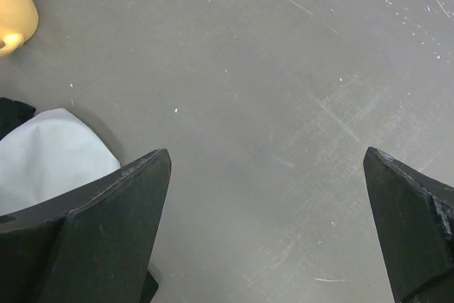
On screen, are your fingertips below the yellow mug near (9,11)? Yes.
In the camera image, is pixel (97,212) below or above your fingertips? In the camera image, pixel (97,212) is below the fingertips.
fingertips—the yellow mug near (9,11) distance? Something like 286 millimeters.
